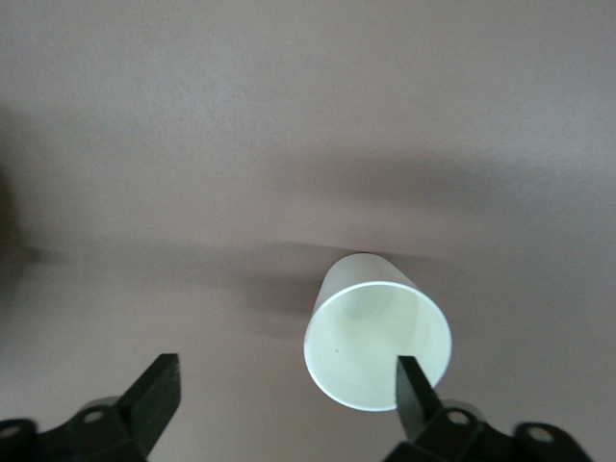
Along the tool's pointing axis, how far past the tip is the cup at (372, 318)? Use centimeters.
That'd be 10.9 centimeters.

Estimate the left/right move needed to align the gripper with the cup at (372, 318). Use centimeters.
Something like 5.6 centimeters to the right.

